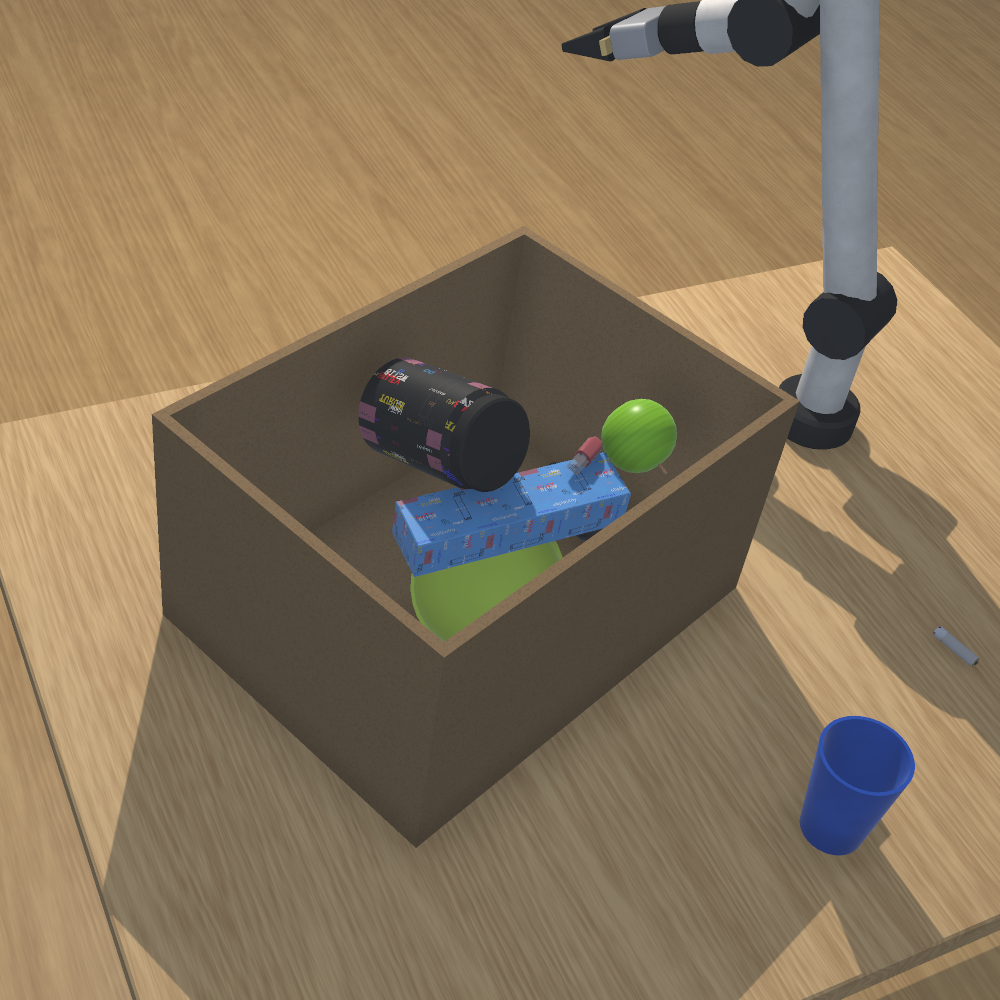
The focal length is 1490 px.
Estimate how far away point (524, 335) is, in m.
1.362
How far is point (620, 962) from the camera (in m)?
1.054
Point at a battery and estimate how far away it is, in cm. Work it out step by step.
Location: (956, 646)
Edge pixels: (935, 629), (976, 663)
Size in the image = √((976 − 935)² + (663 − 629)²) = 53 px
Real size ≈ 4.5 cm
Depth = focal length × real size / size in the image = 1490 × 4.5 / 53 = 126.5 cm
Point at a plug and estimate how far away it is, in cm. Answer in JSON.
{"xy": [585, 455], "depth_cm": 120.6}
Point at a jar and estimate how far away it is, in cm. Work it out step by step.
Location: (444, 424)
Edge pixels: (362, 396), (525, 455)
Size in the image = √((525 − 362)² + (455 − 396)²) = 173 px
Real size ≈ 14.0 cm
Depth = focal length × real size / size in the image = 1490 × 14.0 / 173 = 120.6 cm
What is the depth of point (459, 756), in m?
1.063
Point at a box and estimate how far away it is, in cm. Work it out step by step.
Location: (508, 515)
Edge pixels: (397, 541), (624, 484)
Size in the image = √((624 − 397)² + (541 − 484)²) = 234 px
Real size ≈ 19.0 cm
Depth = focal length × real size / size in the image = 1490 × 19.0 / 234 = 121.0 cm
